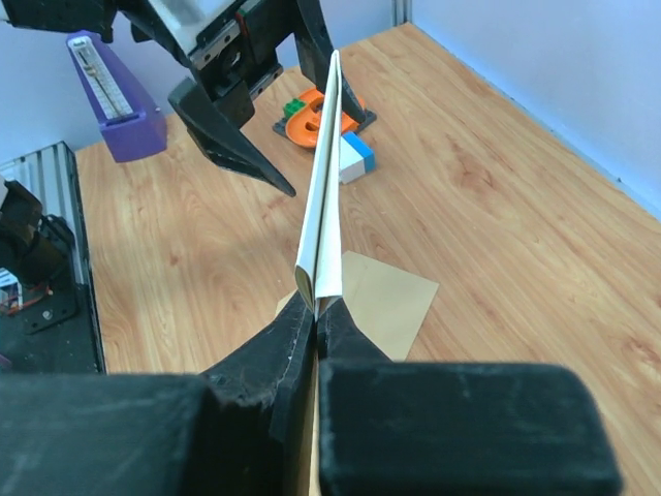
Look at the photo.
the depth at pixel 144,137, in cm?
75.4

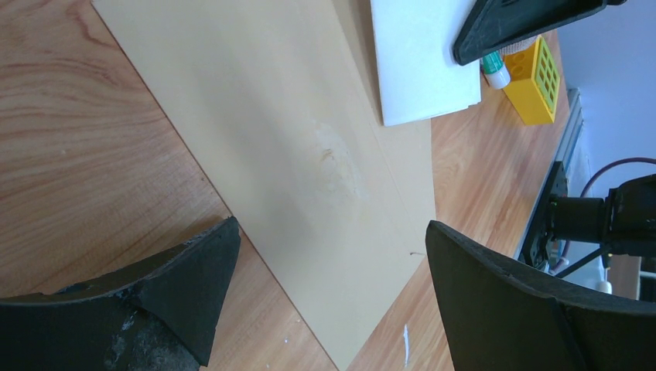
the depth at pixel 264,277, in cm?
16.6

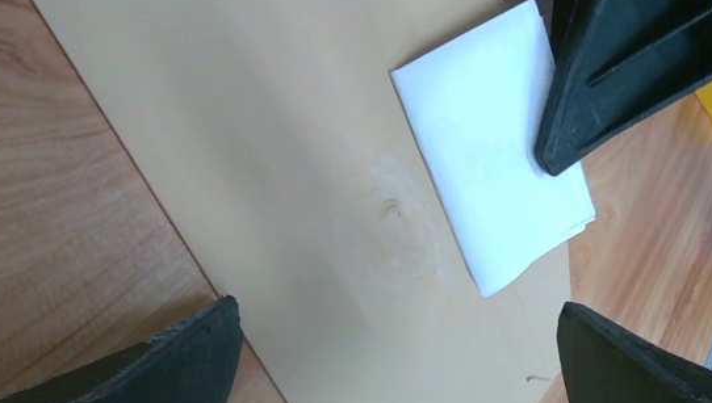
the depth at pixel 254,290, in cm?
16.0

